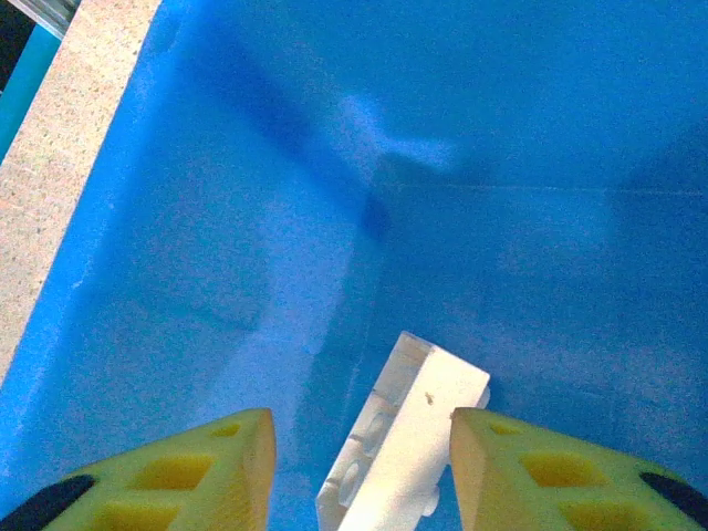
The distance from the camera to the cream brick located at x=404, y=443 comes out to 11 centimetres.
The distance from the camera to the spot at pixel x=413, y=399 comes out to 12 centimetres.
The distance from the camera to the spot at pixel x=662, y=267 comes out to 13 centimetres.
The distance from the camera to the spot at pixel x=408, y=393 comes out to 12 centimetres.
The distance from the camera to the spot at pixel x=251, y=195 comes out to 11 centimetres.
